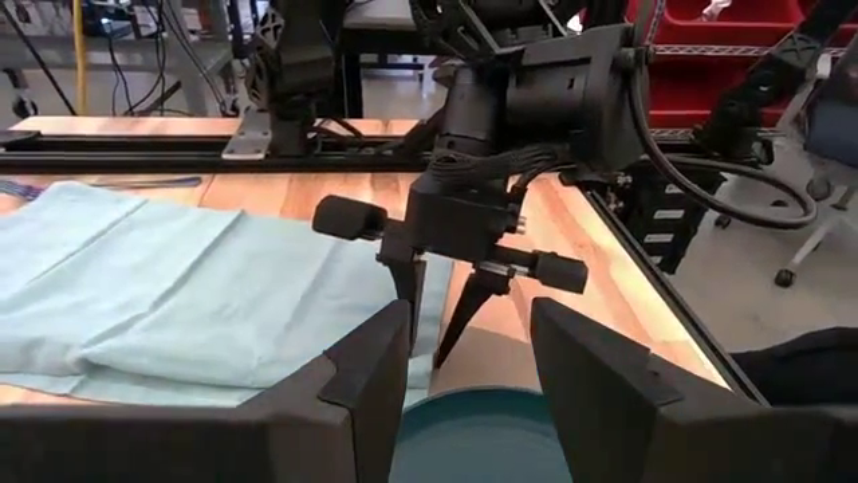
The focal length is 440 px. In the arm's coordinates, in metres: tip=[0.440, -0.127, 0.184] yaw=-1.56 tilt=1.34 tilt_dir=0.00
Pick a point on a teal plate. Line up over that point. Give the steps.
Teal plate: at (477, 435)
Spot straight below the gripper: below the picture
Gap right in the picture ≈ 0.027 m
Gap up in the picture ≈ 0.079 m
Picture right, in the arm's axes = (cos(yaw), sin(yaw)) = (cos(-1.56), sin(-1.56)) = (0.011, -1.000)
Picture up, in the arm's axes = (-sin(yaw), cos(yaw)) = (1.000, 0.011)
Move = gap right · picture right + gap up · picture up = 0.027 · (0.011, -1.000) + 0.079 · (1.000, 0.011) = (0.079, -0.026) m
Goal = tip + move = (0.440, -0.127) + (0.079, -0.026) = (0.519, -0.153) m
Length of the move = √(0.079² + (-0.026)²) = 0.083 m
Lined up before moving (within 0.02 m)? 0.083 ≥ 0.02, so no
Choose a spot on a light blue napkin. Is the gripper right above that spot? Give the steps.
Light blue napkin: at (174, 302)
Spot straight below the gripper: below the picture
Gap right in the picture ≈ -0.216 m
Gap up in the picture ≈ 0.193 m
Picture right, in the arm's axes = (cos(yaw), sin(yaw)) = (cos(-1.56), sin(-1.56)) = (0.011, -1.000)
Picture up, in the arm's axes = (-sin(yaw), cos(yaw)) = (1.000, 0.011)
Move = gap right · picture right + gap up · picture up = -0.216 · (0.011, -1.000) + 0.193 · (1.000, 0.011) = (0.191, 0.218) m
Goal = tip + move = (0.440, -0.127) + (0.191, 0.218) = (0.631, 0.091) m
Length of the move = √(0.191² + 0.218²) = 0.290 m
Lined up (within 0.02 m)? 0.290 ≥ 0.02, so no
